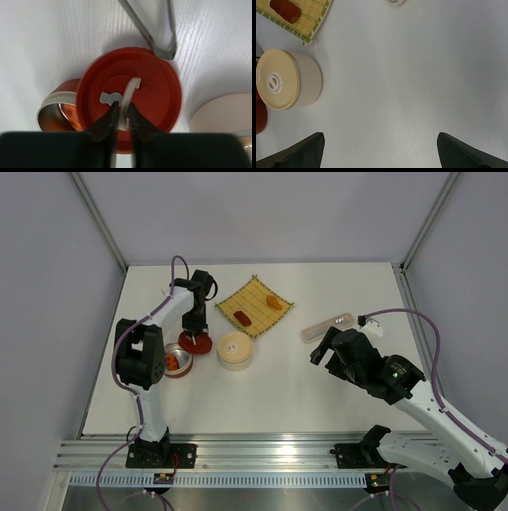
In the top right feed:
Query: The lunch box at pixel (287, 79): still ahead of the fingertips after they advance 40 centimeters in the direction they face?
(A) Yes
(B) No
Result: B
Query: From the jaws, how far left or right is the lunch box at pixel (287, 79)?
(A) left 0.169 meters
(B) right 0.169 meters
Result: A
